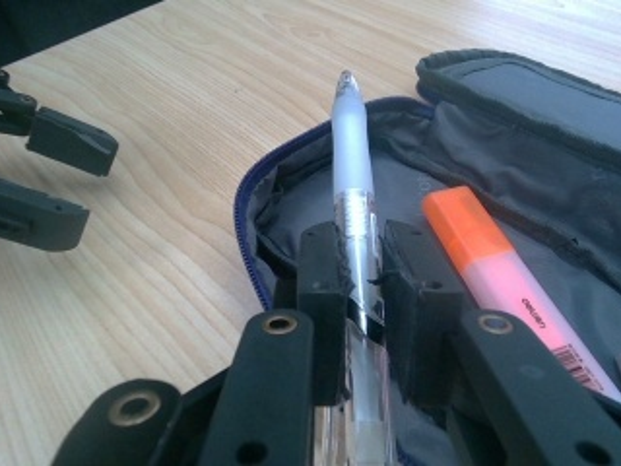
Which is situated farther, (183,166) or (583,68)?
(583,68)

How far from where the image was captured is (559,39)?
0.30 m

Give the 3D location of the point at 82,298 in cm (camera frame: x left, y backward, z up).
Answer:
(10.6, -20.0, -3.0)

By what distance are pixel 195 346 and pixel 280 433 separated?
139mm

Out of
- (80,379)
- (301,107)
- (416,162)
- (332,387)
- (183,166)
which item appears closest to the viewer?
(332,387)

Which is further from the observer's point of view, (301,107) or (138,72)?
(138,72)

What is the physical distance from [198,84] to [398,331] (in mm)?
276

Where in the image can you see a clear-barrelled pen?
(356, 185)

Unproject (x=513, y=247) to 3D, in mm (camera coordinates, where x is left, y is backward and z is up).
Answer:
(-83, -170, -6)

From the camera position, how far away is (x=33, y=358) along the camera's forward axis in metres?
0.18

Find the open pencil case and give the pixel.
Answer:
[538,127]

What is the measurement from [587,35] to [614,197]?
0.20m

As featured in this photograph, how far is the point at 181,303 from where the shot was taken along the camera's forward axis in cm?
19.3

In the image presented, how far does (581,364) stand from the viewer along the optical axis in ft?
0.44

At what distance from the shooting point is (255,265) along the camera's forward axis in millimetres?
155

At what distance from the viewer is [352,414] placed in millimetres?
80

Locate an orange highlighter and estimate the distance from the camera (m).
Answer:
(499, 282), 0.159 m

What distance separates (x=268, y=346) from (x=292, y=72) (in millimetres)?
276

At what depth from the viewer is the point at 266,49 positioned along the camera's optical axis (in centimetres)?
33.0

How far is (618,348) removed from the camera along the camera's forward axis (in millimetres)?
152
